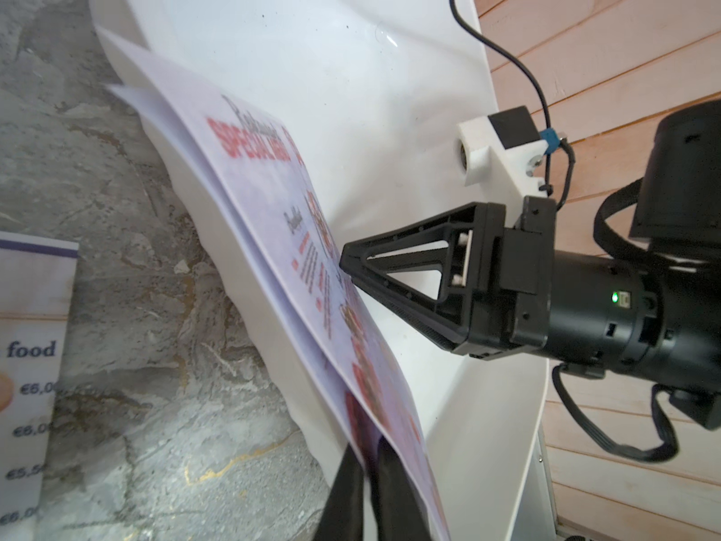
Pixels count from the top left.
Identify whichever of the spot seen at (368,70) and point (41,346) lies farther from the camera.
spot seen at (368,70)

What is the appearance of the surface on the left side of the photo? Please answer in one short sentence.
It is a grey, stone-like surface with mottled markings.

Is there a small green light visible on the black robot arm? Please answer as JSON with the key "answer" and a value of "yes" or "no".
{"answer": "yes"}

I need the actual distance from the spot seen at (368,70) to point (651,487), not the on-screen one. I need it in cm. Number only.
60.1

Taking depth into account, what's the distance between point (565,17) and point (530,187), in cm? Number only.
30.5

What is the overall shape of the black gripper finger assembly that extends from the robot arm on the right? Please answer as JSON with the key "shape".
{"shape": "tapered"}

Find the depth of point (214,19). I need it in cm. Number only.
15.5

